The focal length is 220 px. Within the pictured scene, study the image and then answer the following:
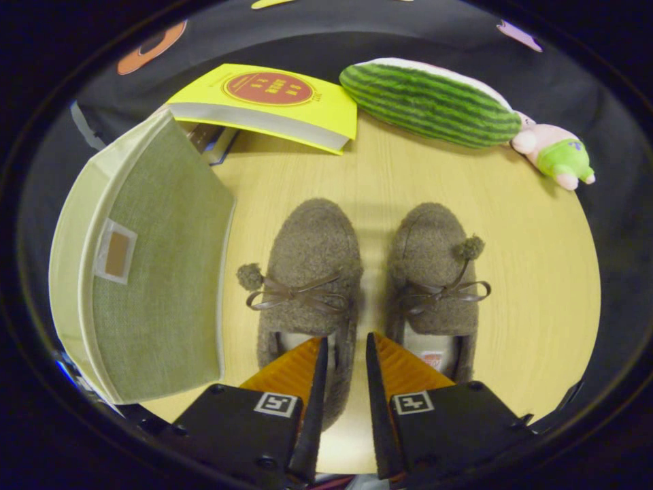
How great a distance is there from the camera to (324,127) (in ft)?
0.79

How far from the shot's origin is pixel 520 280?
197 mm

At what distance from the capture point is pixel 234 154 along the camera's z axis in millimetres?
301

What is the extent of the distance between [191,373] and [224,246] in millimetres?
171

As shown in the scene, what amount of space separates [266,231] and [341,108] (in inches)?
9.38

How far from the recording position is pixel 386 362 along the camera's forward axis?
100mm

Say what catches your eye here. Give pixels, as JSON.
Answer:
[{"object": "table", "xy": [535, 273]}]

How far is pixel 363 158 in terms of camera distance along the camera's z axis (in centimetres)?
27.6

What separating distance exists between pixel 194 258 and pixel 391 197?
0.23 m

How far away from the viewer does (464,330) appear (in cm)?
12.3

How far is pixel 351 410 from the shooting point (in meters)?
0.16

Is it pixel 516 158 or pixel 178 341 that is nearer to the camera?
pixel 178 341

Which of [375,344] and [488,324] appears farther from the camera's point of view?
[488,324]

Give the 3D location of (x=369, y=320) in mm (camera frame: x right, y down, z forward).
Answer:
(41, 84, 198)

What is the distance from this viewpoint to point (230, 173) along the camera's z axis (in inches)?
11.31

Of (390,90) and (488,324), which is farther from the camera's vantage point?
(390,90)

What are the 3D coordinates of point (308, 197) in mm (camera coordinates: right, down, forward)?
(-22, -66, 260)

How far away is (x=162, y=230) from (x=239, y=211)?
13.3 cm
